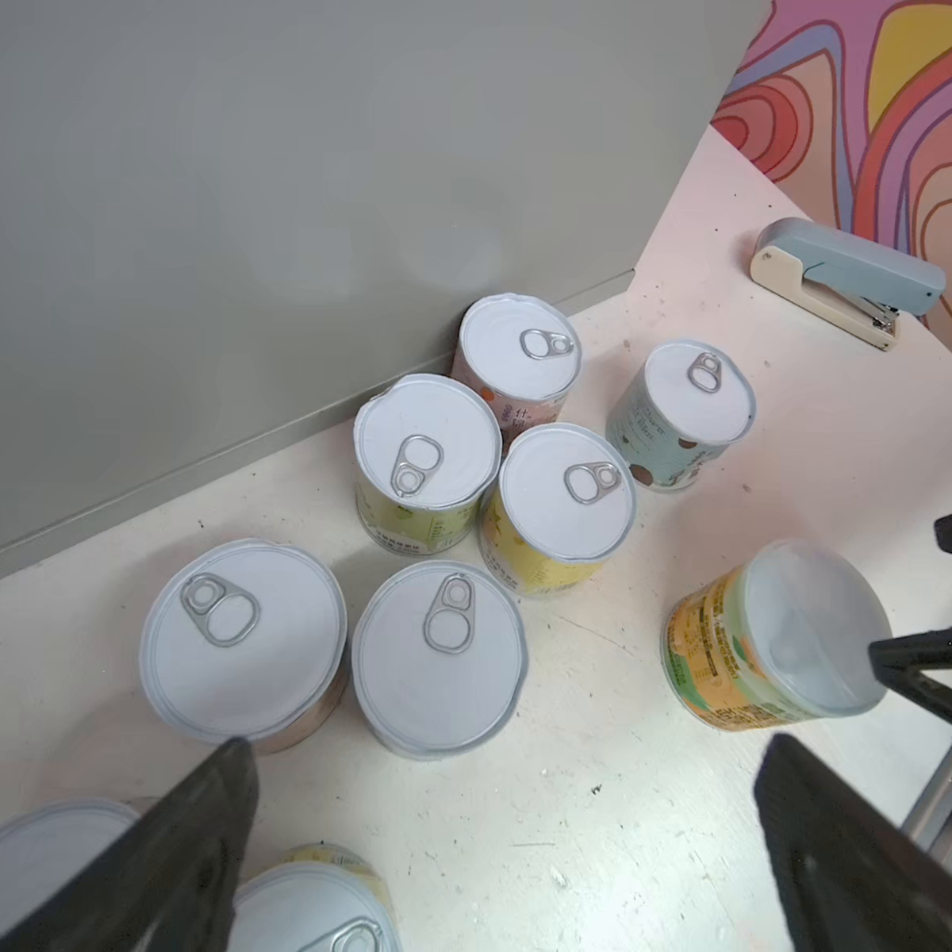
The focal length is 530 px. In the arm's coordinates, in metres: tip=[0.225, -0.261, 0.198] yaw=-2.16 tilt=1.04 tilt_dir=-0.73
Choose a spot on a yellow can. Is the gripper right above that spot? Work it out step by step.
Yellow can: pixel (317, 899)
Where the gripper would land: (406, 805)
Error right in the image ~ -0.033 m
Error up in the image ~ -0.027 m
Image right, in the arm's axes = (cos(yaw), sin(yaw)) = (cos(-2.16), sin(-2.16)) = (-0.556, -0.831)
Image up, in the arm's axes = (-sin(yaw), cos(yaw)) = (0.831, -0.556)
Move = error right * image right + error up * image up = -0.033 * (-0.556, -0.831) + (-0.027) * (0.831, -0.556) = (-0.004, 0.042) m
New position = tip + move = (0.225, -0.261) + (-0.004, 0.042) = (0.221, -0.219) m
Length of the move = sqrt((-0.004)**2 + 0.042**2) = 0.042 m
Lined up (within 0.02 m)? 0.042 >= 0.02, so no
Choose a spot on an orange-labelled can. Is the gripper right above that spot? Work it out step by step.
Orange-labelled can: pixel (769, 643)
Where the gripper would land: (406, 805)
Error right in the image ~ 0.146 m
Error up in the image ~ 0.055 m
Image right, in the arm's axes = (cos(yaw), sin(yaw)) = (cos(-2.16), sin(-2.16)) = (-0.556, -0.831)
Image up, in the arm's axes = (-sin(yaw), cos(yaw)) = (0.831, -0.556)
Move = error right * image right + error up * image up = 0.146 * (-0.556, -0.831) + 0.055 * (0.831, -0.556) = (-0.035, -0.152) m
New position = tip + move = (0.225, -0.261) + (-0.035, -0.152) = (0.190, -0.413) m
Length of the move = sqrt((-0.035)**2 + (-0.152)**2) = 0.156 m
Lined up (within 0.02 m)? 0.156 >= 0.02, so no
